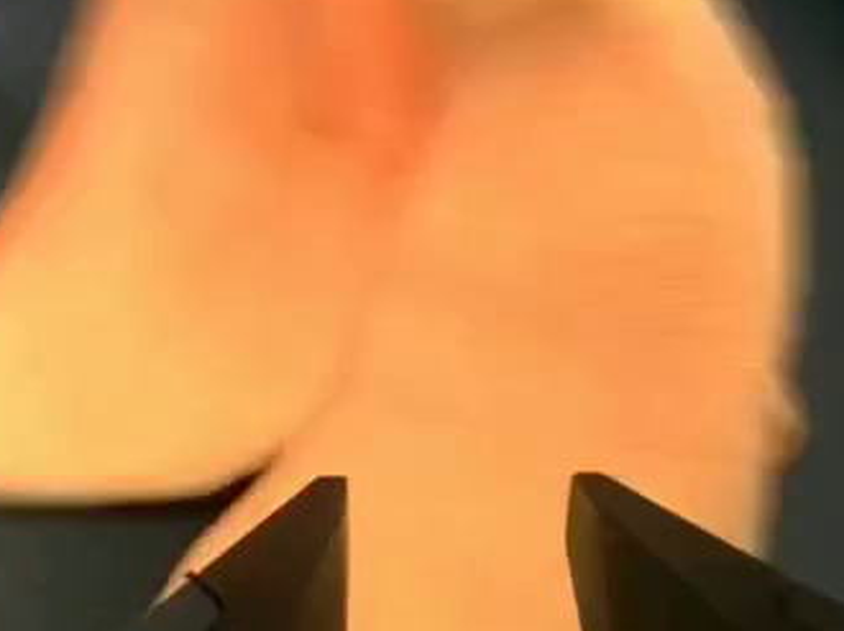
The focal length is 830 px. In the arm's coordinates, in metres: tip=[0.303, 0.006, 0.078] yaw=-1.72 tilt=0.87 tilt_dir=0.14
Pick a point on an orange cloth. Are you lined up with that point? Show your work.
Orange cloth: at (400, 287)
Going straight down, the gripper lands at: (548, 610)
Offset right in the image ≈ -0.029 m
Offset up in the image ≈ 0.080 m
Image right, in the arm's axes = (cos(yaw), sin(yaw)) = (cos(-1.72), sin(-1.72)) = (-0.149, -0.989)
Image up, in the arm's axes = (-sin(yaw), cos(yaw)) = (0.989, -0.149)
Move = offset right * image right + offset up * image up = -0.029 * (-0.149, -0.989) + 0.080 * (0.989, -0.149) = (0.083, 0.017) m
New position = tip + move = (0.303, 0.006) + (0.083, 0.017) = (0.386, 0.023) m
Distance to move = sqrt(0.083^2 + 0.017^2) = 0.085 m
Lined up (within 0.02 m)? 0.085 >= 0.02, so no
